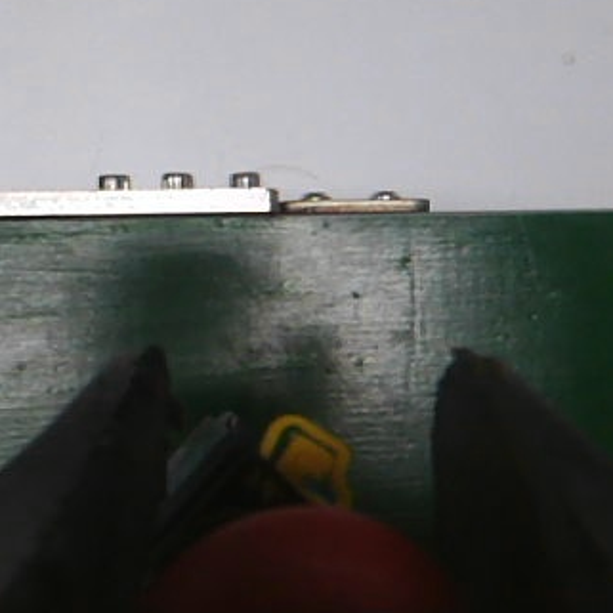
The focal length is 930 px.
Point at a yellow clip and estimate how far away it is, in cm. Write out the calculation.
Pixel: (308, 455)
Edges: (266, 430), (348, 485)
Size in the image = sqrt((348 - 266)^2 + (485 - 430)^2) = 99 px
Real size ≈ 2.0 cm
Depth = focal length * real size / size in the image = 930 * 2.0 / 99 = 18.8 cm
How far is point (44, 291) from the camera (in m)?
0.19
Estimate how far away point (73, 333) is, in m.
0.19
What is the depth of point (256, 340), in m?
0.19
